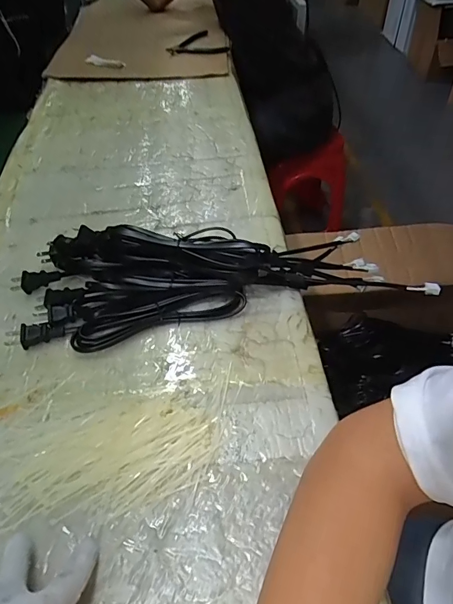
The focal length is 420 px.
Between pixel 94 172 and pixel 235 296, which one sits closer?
pixel 235 296

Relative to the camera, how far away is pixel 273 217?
0.583 metres

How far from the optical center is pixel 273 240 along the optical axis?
55.3 centimetres

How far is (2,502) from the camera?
33.9cm

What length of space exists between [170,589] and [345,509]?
140mm

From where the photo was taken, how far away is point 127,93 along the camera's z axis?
2.861 feet

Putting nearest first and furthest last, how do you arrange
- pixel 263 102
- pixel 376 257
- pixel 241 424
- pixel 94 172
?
1. pixel 241 424
2. pixel 94 172
3. pixel 376 257
4. pixel 263 102

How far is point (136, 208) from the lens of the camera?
60.5 centimetres

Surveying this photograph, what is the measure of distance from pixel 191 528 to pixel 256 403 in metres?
0.119

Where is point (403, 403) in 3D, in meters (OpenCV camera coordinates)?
(0.119, 0.069, 0.280)

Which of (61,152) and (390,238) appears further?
(390,238)

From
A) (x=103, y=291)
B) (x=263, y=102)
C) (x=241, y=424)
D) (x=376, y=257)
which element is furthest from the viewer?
(x=263, y=102)

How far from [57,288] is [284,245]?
288mm

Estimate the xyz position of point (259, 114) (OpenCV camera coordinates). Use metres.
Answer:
(0.093, -0.524, 1.162)

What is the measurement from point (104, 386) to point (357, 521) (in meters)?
0.254

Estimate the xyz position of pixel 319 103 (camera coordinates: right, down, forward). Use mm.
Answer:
(262, -561, 1178)

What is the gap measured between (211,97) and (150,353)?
0.617m

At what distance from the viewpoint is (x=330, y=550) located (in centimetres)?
27.2

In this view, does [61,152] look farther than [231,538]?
Yes

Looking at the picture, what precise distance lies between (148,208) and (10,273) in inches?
8.04

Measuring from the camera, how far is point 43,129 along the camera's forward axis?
76.7 cm

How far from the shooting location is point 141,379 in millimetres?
417

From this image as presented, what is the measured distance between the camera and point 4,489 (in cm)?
34.5
